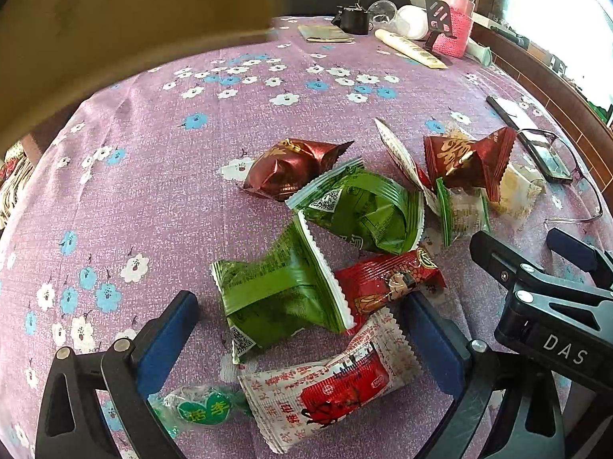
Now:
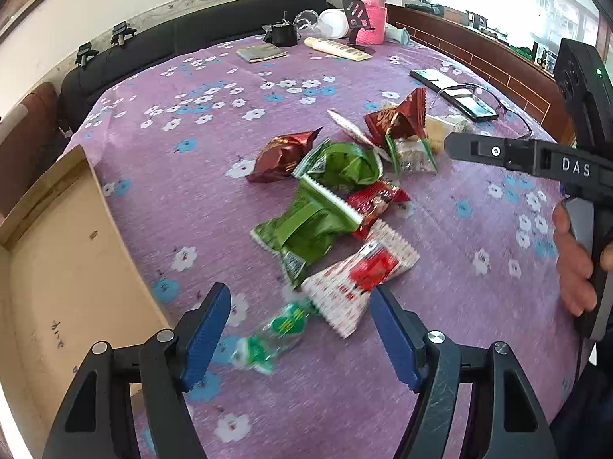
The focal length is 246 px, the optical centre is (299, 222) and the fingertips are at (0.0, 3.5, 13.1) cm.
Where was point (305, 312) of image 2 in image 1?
[231, 407]
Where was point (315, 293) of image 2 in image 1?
[250, 395]
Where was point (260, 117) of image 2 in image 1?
[291, 104]
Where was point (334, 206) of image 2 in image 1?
[323, 279]
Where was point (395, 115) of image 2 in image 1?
[467, 153]
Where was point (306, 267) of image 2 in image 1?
[256, 350]
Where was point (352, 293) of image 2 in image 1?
[297, 416]
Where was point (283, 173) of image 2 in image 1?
[274, 197]
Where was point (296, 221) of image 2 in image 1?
[257, 290]
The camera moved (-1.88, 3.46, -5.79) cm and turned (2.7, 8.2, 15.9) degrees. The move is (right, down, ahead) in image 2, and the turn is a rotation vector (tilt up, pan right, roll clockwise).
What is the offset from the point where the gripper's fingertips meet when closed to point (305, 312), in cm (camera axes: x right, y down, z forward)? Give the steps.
Match in image 1: (231, 407)
Lens distortion: too large to triangulate
Depth ≈ 12.3 cm
Right of the camera ≈ 0.3 cm
Down from the camera ≈ 4.8 cm
Offset = (right, down, depth) - fingertips = (0.3, 4.8, 12.3) - (0.0, 3.5, 13.1) = (0.3, 1.3, -0.8) cm
Between the fingers? maybe
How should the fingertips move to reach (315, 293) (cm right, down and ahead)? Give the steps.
Match in image 1: (250, 395)
Lens distortion: too large to triangulate
Depth ≈ 12.7 cm
Right of the camera = (x - centre x) · depth / focal length = (315 - 299) · 12.7 / 246 = 0.8 cm
Down from the camera = (y - centre y) · depth / focal length = (293 - 222) · 12.7 / 246 = 3.7 cm
Offset = (right, down, depth) - fingertips = (0.8, 3.7, 12.7) - (0.0, 3.5, 13.1) = (0.8, 0.2, -0.4) cm
Between the fingers? yes
